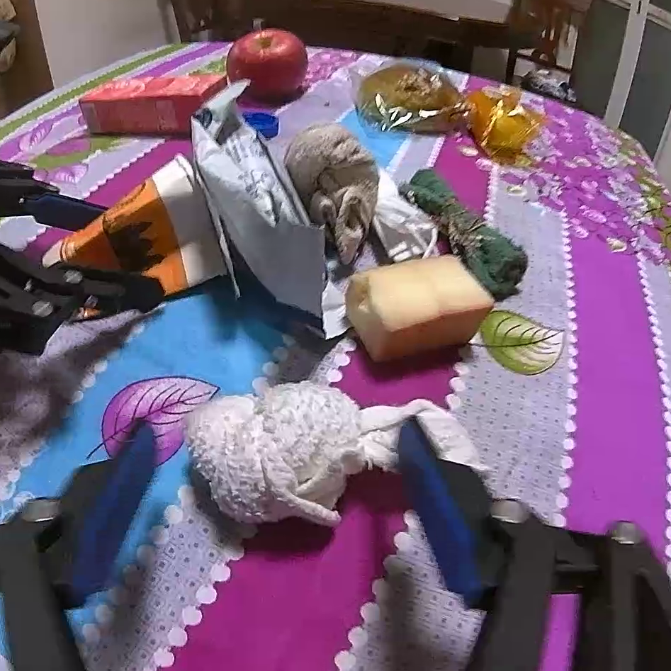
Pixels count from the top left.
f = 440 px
### Would the part of the red box located at (137, 103) be in the half of this photo touching the neighbouring image if the neighbour went on the left?
yes

### To centre the red box located at (137, 103) in the photo, should the red box located at (137, 103) be slid right or left, as seen from the camera?
right

